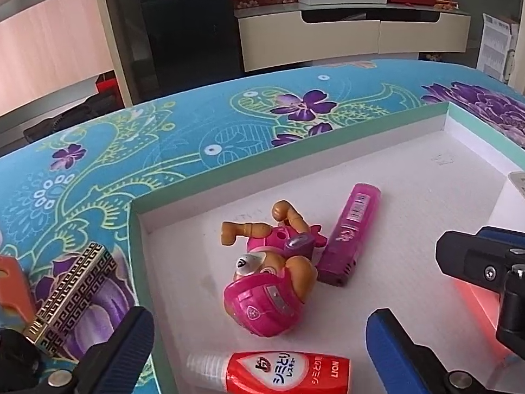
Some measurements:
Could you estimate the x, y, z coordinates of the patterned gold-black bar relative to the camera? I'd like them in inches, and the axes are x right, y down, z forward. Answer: [-4.4, 1.9, 6.9]
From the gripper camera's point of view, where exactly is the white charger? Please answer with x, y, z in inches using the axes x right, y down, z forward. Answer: [6.2, -0.4, 6.0]
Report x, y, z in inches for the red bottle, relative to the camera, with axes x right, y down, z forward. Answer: [0.4, 2.5, 5.0]
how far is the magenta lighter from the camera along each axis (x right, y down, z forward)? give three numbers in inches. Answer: [2.1, 0.3, 7.4]
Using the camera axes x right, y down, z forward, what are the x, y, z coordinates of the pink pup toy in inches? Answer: [0.2, 1.0, 5.5]
